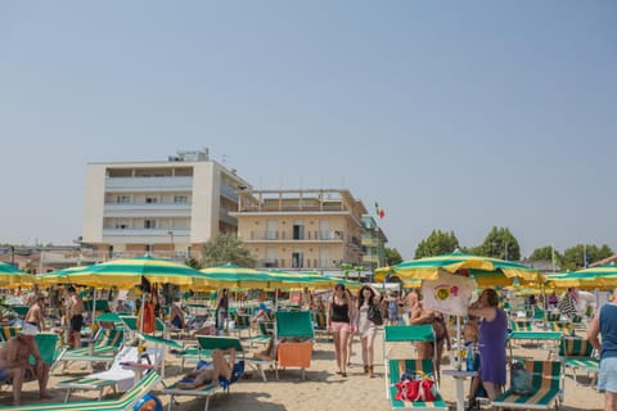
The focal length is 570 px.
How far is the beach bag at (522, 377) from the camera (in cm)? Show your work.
Opposite edges: (520, 360), (519, 394)
True size ≈ 40.3 cm
Size in the image = √((520 − 519)² + (394 − 360)²) = 34 px
Distance = focal length × true size / size in the image = 570 × 40.3 / 34 = 675.6 cm
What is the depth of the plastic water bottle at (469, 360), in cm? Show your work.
Opposite edges: (469, 345), (469, 371)
True size ≈ 34.8 cm
Size in the image = 371 − 345 = 26 px
Distance = focal length × true size / size in the image = 570 × 34.8 / 26 = 762.9 cm
